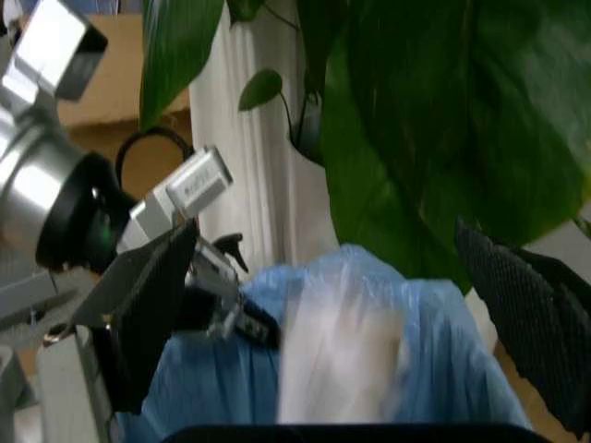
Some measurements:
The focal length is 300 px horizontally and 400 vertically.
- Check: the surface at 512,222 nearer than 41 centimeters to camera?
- Yes
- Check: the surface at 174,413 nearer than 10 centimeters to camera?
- No
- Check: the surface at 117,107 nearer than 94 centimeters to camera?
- Yes
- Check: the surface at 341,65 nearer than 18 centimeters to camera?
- No
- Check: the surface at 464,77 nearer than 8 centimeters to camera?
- No
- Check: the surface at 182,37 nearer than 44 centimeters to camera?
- Yes
